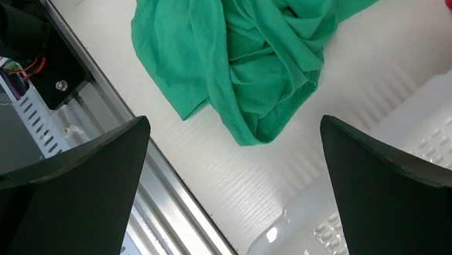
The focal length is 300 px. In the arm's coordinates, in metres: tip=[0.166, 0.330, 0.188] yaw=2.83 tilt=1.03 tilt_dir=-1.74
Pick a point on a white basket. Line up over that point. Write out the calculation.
White basket: at (436, 125)
Going straight down, the gripper lands at: (273, 126)
Gap right in the image ≈ 0.154 m
Gap up in the image ≈ -0.001 m
Image right, in the arm's axes = (cos(yaw), sin(yaw)) = (cos(2.83), sin(2.83)) = (-0.952, 0.307)
Image up, in the arm's axes = (-sin(yaw), cos(yaw)) = (-0.307, -0.952)
Move = gap right × image right + gap up × image up = 0.154 × (-0.952, 0.307) + (-0.001) × (-0.307, -0.952) = (-0.146, 0.048) m
New position = tip + move = (0.166, 0.330) + (-0.146, 0.048) = (0.020, 0.378) m
Distance to move = √((-0.146)² + 0.048²) = 0.154 m
Lined up to begin with (within 0.02 m)? 0.154 ≥ 0.02, so no
